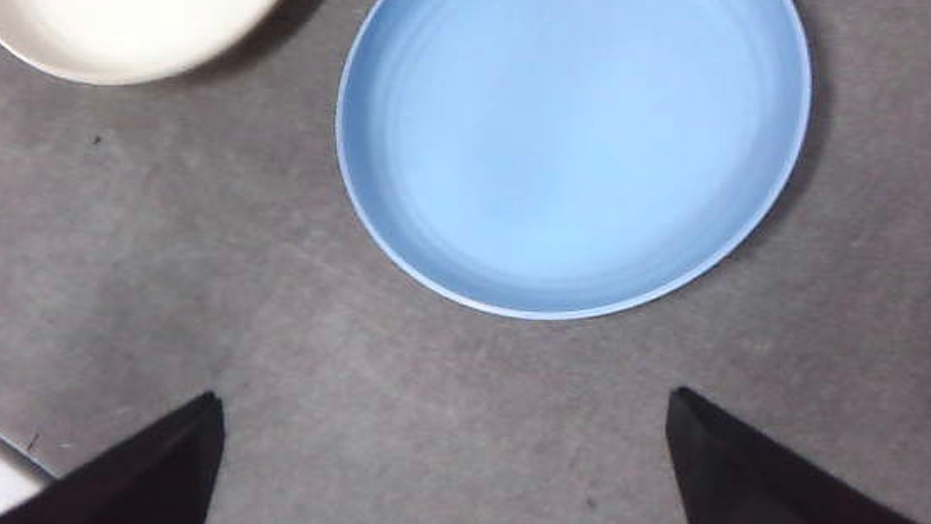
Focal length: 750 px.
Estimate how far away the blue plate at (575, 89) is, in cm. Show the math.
True size ~ 19.9 cm
Edges: (336, 133), (810, 74)
Size in pixels = sqrt((810 - 336)**2 + (133 - 74)**2) = 478 px
Distance = focal length * true size / size in pixels = 750 * 19.9 / 478 = 31.2 cm
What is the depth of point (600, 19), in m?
0.348
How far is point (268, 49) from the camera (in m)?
0.400
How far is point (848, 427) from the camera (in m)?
0.281
